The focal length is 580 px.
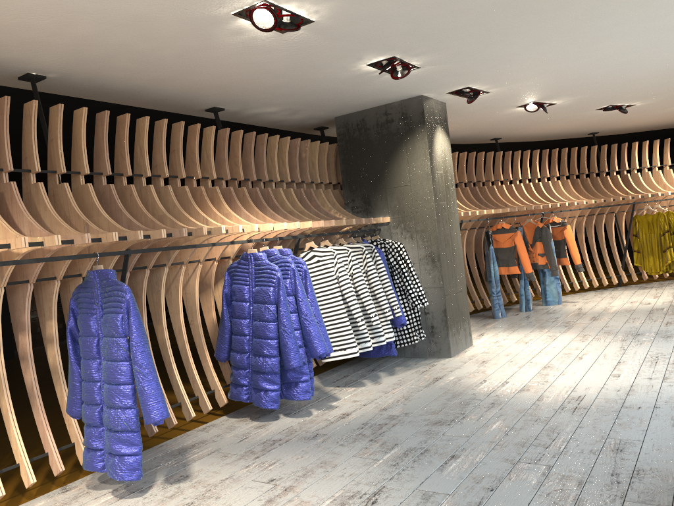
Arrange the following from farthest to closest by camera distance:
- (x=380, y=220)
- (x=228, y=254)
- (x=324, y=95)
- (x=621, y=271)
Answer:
(x=621, y=271), (x=380, y=220), (x=324, y=95), (x=228, y=254)

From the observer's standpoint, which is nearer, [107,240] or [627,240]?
[107,240]

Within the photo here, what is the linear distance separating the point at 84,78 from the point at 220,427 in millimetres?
2863

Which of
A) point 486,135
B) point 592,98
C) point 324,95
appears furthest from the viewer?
point 486,135

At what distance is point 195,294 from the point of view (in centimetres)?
499

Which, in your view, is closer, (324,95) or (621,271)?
(324,95)

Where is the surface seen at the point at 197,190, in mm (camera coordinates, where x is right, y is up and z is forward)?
(-1230, 461, 5155)

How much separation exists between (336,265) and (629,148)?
506 inches

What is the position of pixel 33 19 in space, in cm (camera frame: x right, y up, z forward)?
(-170, 126, 328)

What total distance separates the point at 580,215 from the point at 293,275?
7087mm

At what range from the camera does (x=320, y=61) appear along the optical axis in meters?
4.62

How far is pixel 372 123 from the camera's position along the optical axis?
6471 mm

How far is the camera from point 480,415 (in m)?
4.16

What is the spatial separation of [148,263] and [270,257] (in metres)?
0.94

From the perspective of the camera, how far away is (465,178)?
29.9 ft

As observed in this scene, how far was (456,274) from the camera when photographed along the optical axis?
6.44 meters

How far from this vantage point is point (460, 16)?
3988 mm

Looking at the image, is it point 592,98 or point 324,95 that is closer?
point 324,95

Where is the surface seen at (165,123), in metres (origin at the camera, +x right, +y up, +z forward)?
(-1.42, 0.99, 4.82)

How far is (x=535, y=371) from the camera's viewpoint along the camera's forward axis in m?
5.18

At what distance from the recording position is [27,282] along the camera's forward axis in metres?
3.70

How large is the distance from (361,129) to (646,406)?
3.96 meters

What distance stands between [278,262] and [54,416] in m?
2.86
